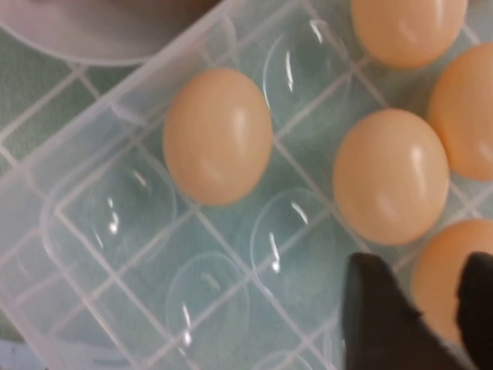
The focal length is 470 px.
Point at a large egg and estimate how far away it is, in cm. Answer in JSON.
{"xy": [218, 126], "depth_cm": 17.3}
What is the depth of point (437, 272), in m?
0.185
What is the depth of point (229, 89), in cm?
17.4
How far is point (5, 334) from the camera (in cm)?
22.1
